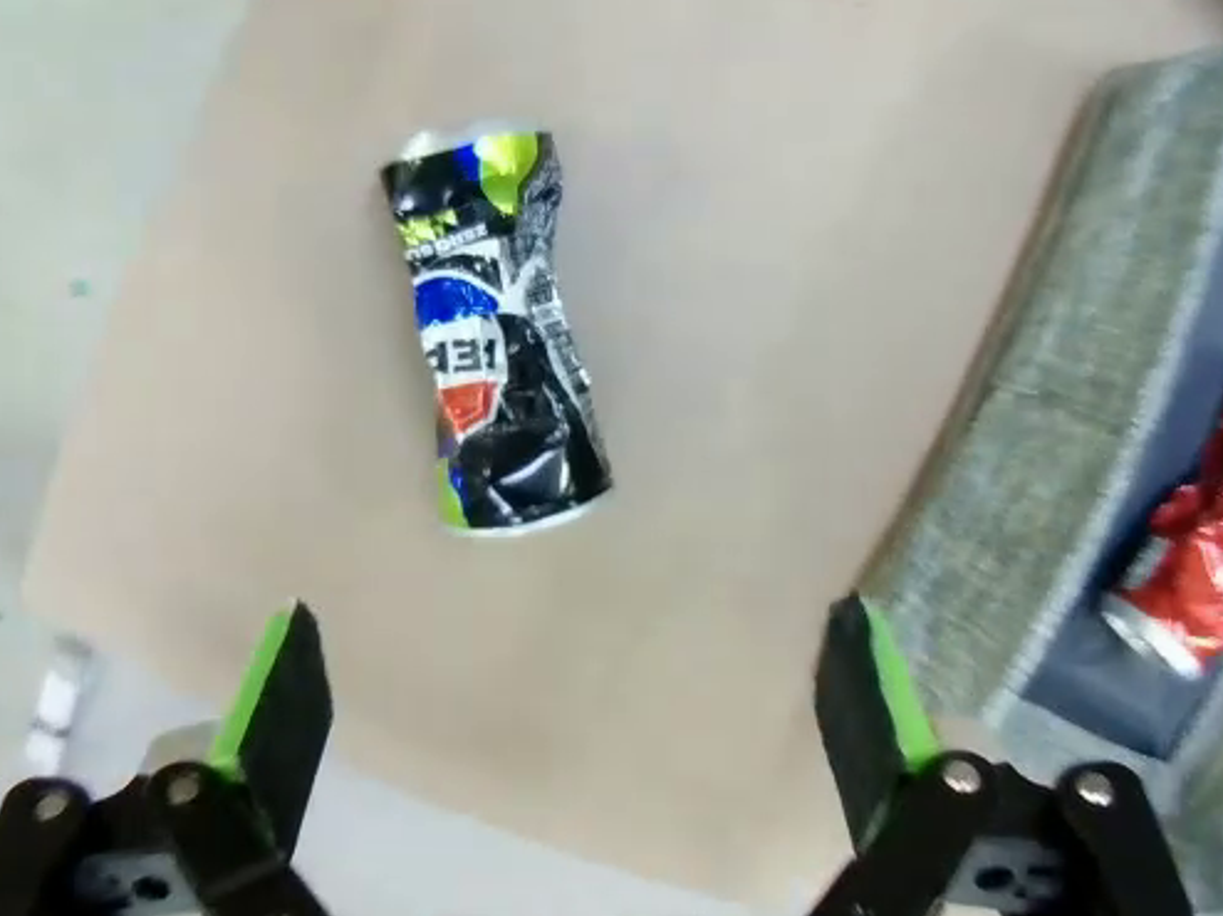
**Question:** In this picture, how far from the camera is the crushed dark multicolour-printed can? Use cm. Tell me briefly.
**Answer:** The crushed dark multicolour-printed can sits about 24.1 centimeters away.

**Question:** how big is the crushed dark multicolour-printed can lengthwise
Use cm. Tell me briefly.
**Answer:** Roughly 10.7 centimeters.

